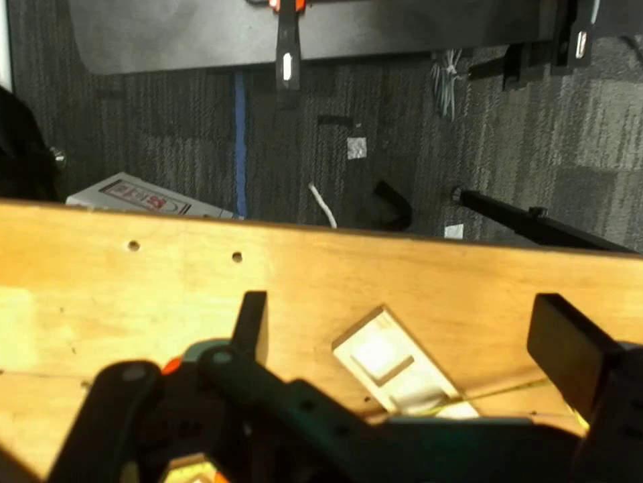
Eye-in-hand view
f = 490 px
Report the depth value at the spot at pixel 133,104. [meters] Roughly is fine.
1.17 m
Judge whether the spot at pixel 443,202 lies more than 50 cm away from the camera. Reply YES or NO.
YES
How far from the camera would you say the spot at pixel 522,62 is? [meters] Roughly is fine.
0.46 m
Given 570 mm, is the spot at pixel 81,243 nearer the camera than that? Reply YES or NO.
YES
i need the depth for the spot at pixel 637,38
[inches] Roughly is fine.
47 in
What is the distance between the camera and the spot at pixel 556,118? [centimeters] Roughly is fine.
123 cm
